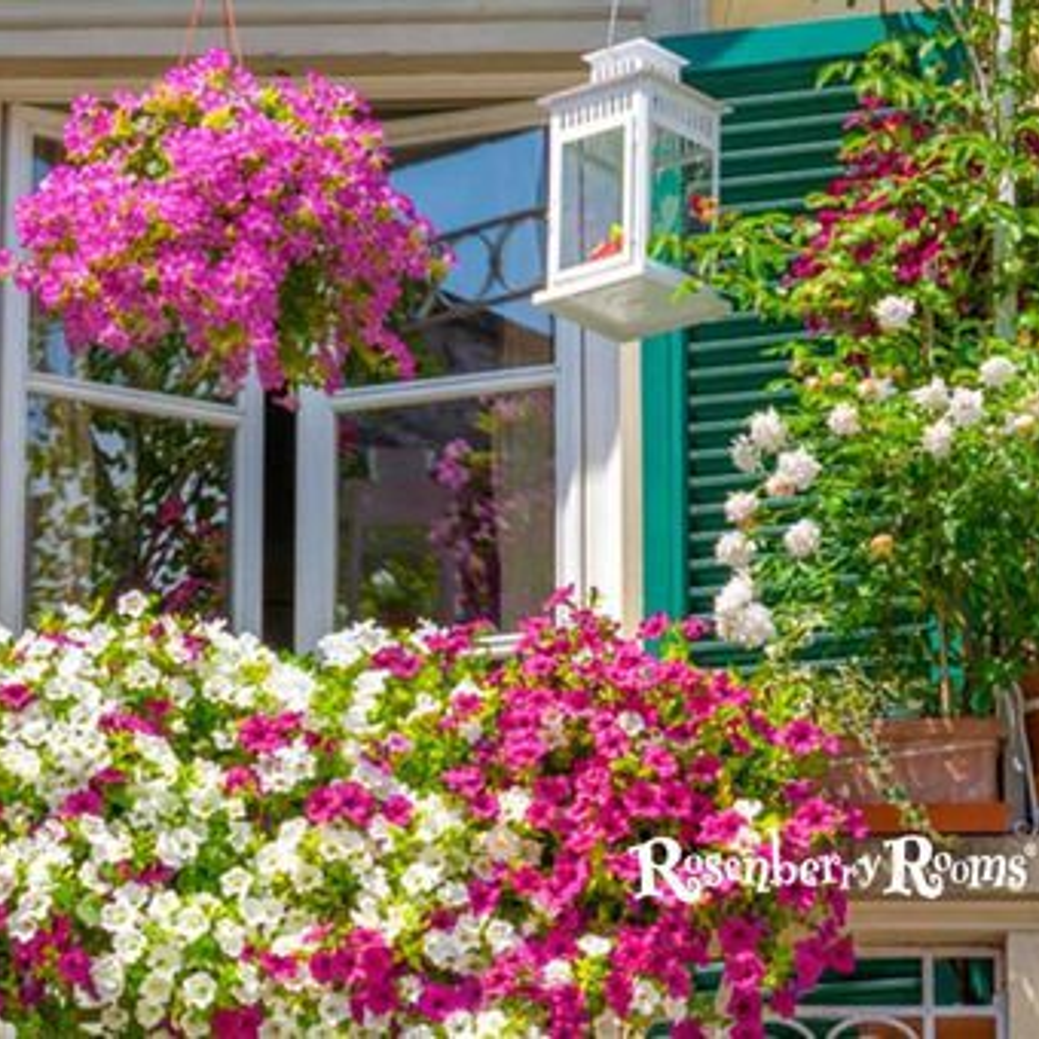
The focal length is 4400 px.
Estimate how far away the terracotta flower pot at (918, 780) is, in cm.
787.9
